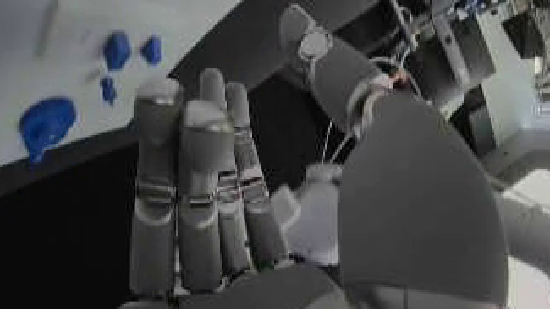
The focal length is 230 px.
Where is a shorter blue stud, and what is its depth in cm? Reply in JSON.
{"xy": [115, 49], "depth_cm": 13.5}
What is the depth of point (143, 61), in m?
0.203
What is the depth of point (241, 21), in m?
0.282
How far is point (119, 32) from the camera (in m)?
0.140
